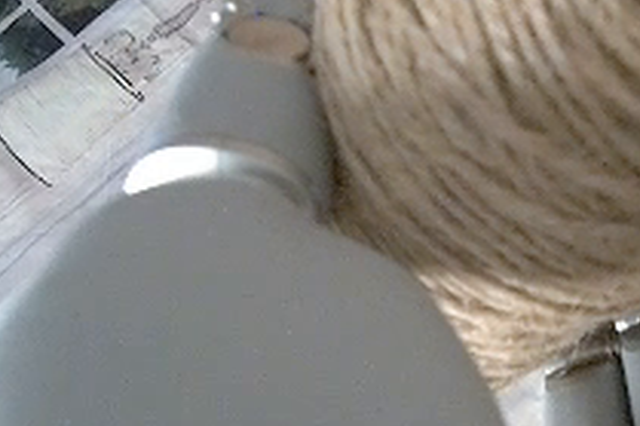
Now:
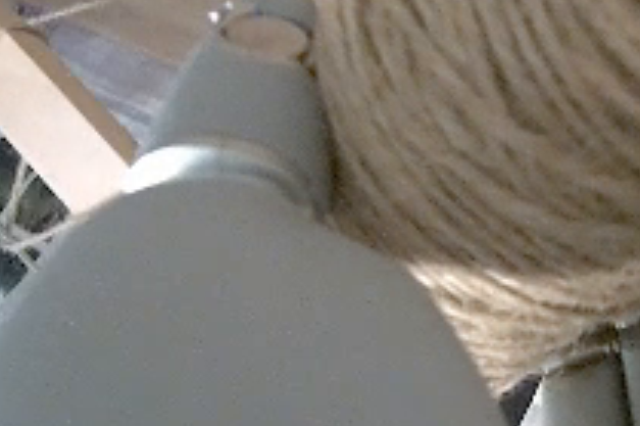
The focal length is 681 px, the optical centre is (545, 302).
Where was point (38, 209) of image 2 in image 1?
[71, 1]
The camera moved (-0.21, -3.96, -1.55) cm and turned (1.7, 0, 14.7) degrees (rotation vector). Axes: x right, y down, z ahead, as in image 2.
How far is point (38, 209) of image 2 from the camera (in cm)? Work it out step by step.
Match in image 1: (71, 1)
Lens distortion: small, but non-square pixels can throw off triangulation
Depth: about 72.4 cm
